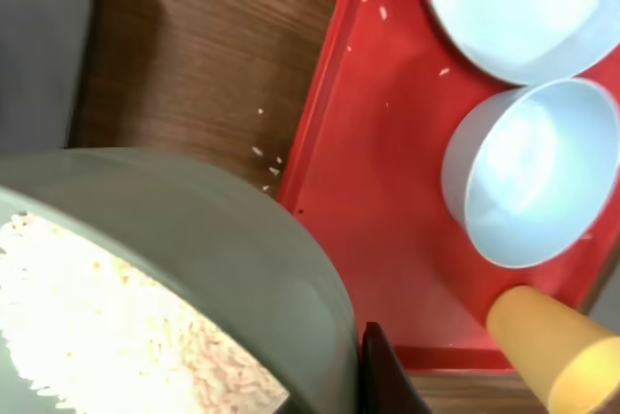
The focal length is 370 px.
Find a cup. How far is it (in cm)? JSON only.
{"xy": [571, 358], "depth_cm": 24.5}
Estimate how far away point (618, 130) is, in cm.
22.8
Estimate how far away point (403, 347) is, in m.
0.305
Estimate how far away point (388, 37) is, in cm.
20.6
